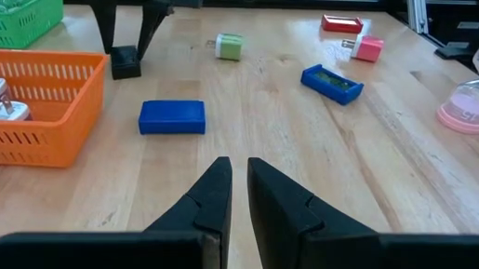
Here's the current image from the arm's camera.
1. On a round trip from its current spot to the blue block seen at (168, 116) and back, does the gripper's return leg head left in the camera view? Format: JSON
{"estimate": "no"}
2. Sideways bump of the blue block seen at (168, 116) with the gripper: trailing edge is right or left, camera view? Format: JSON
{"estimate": "right"}
